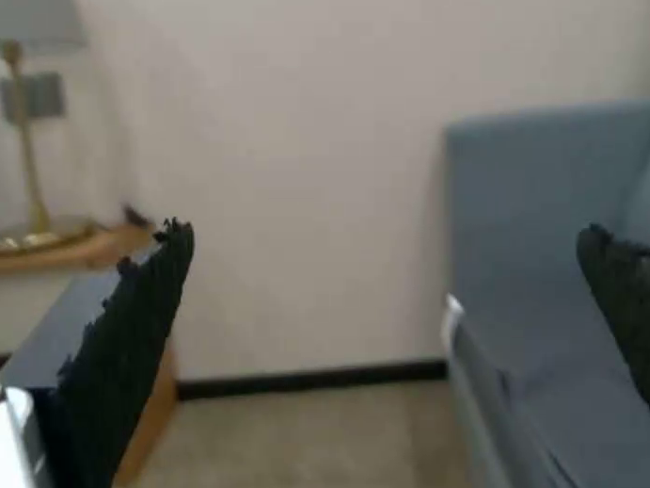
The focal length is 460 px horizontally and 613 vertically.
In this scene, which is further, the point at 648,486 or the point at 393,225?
the point at 393,225

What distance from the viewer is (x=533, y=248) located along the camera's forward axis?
1.082 metres

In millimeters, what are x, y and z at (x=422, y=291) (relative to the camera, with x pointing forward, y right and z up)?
(1303, 282, -101)

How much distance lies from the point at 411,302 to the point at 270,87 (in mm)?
601

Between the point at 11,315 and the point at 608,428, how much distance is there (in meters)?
1.157

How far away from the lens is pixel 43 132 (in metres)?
1.348

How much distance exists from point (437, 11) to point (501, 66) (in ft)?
0.664

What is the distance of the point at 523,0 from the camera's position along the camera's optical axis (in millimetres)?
1169

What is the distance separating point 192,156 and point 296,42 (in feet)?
1.242

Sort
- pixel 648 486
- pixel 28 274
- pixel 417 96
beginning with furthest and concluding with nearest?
pixel 417 96 > pixel 28 274 > pixel 648 486

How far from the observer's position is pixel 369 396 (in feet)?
4.330

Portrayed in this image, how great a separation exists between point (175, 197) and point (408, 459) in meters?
0.829

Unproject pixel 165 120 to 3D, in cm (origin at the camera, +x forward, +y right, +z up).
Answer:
(130.6, -44.6, 26.1)

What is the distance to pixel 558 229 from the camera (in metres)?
1.071

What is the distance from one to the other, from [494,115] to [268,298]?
2.359ft

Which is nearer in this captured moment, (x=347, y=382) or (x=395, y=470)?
(x=395, y=470)

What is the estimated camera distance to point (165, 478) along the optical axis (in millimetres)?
1112

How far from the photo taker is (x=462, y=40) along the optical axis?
1.199 meters

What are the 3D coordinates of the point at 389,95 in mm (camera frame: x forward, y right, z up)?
(1238, 178, 302)

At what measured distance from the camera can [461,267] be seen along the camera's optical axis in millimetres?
1118

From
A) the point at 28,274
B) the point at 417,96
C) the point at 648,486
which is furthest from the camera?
the point at 417,96

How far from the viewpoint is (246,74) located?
1265mm

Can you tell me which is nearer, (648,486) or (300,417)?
(648,486)
